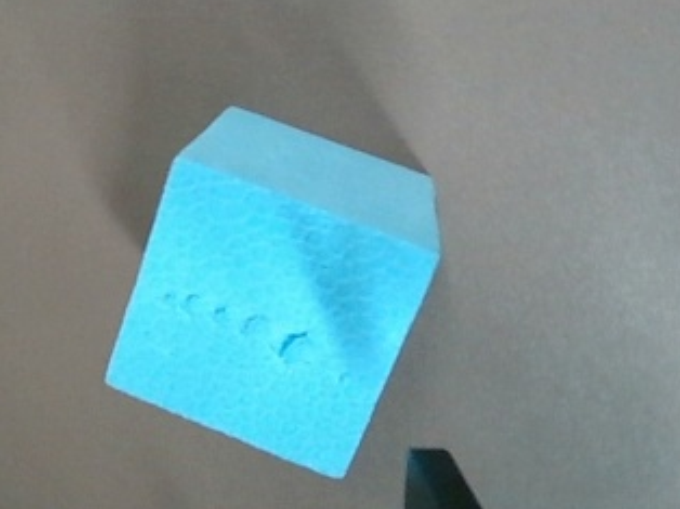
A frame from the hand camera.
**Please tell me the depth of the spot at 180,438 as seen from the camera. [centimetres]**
I'd say 26.8 centimetres.

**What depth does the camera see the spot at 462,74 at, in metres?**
That's 0.224 metres.

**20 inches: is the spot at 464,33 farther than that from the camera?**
nope

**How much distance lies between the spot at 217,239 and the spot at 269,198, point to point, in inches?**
Somewhere around 0.6 inches.

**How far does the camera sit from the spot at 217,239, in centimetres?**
18.0 centimetres.

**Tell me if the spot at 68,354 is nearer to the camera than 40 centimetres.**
yep

